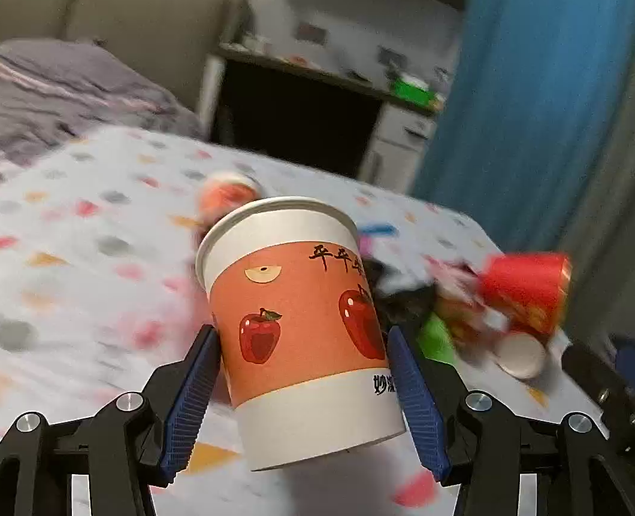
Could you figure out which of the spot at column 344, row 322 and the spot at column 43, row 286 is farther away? the spot at column 43, row 286
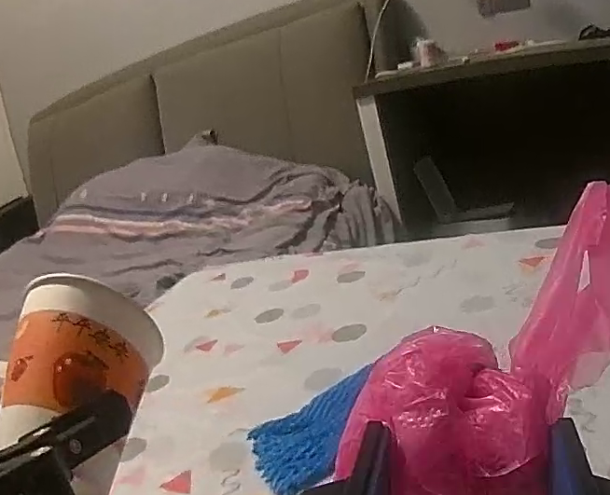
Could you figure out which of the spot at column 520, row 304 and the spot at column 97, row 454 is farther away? the spot at column 520, row 304
